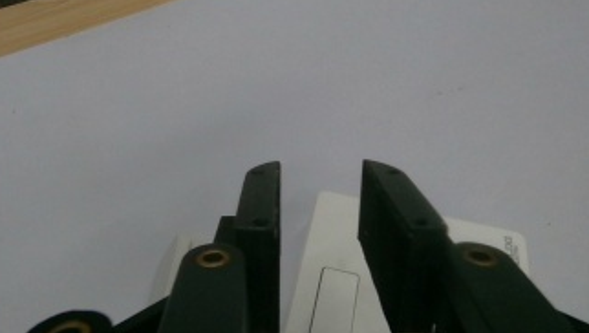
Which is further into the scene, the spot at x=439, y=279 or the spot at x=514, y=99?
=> The spot at x=514, y=99
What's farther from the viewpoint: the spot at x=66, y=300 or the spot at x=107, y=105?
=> The spot at x=107, y=105
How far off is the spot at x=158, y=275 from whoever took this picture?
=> 0.166 m
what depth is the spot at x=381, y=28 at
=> 0.275 m
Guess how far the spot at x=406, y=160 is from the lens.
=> 0.210 m
